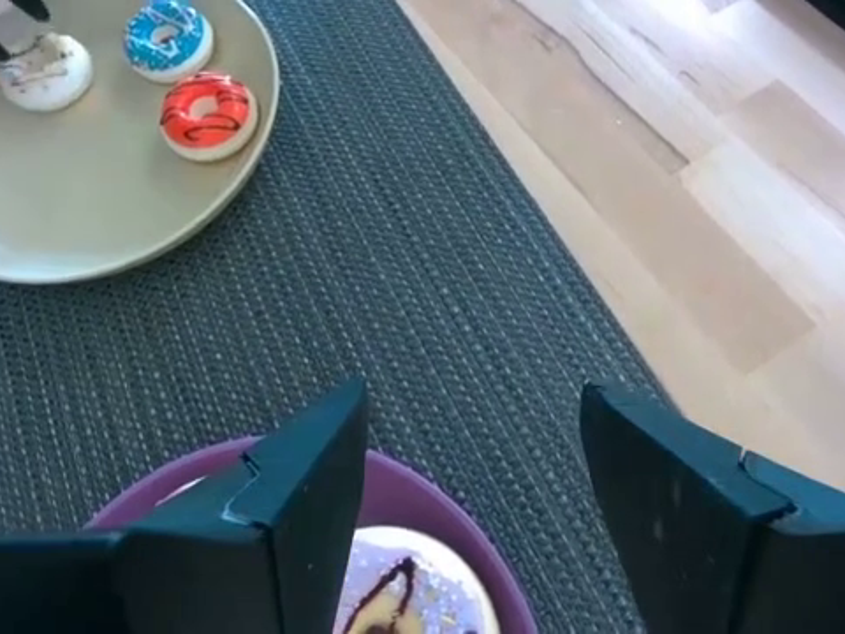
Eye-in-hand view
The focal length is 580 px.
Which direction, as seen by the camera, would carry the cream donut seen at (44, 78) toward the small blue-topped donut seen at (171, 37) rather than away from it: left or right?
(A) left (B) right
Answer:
B
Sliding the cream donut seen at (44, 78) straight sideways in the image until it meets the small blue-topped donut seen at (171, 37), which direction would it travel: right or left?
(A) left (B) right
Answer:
B
